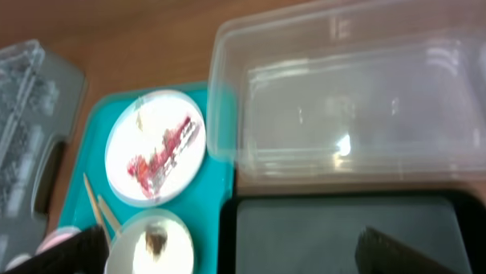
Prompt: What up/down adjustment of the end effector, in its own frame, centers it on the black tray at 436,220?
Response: down 12.1 centimetres

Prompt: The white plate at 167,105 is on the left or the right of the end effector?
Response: left

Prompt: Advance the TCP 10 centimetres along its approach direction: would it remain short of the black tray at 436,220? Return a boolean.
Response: true

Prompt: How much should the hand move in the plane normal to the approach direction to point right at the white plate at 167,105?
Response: left 11.3 centimetres / down 5.7 centimetres

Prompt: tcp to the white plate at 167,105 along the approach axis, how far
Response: 36.9 centimetres

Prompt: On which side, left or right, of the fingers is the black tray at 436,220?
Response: right

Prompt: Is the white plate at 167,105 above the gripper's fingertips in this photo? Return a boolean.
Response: true

